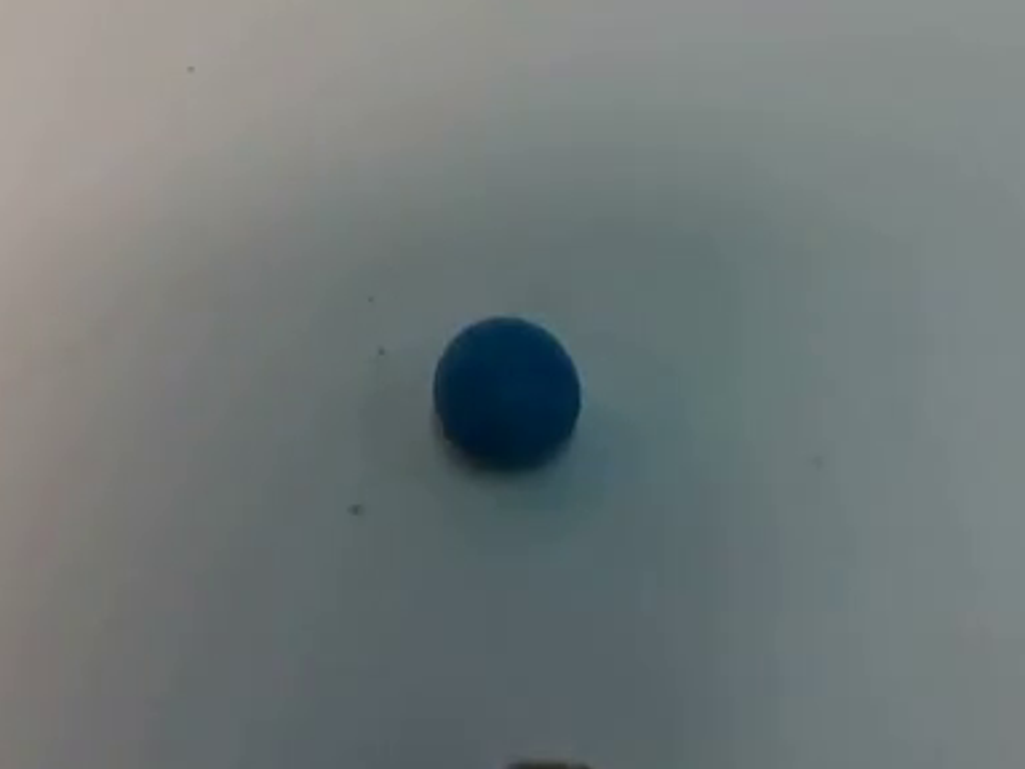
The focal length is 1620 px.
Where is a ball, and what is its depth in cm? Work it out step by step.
Position in the image: (511, 391)
Endpoints: (507, 316), (507, 471)
Span in the image = 471 - 316 = 155 px
Physical span ≈ 4.5 cm
Distance = focal length * physical span / span in the image = 1620 * 4.5 / 155 = 47.0 cm
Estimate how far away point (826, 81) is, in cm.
55.4
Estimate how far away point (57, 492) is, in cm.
48.9
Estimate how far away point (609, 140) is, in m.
0.547
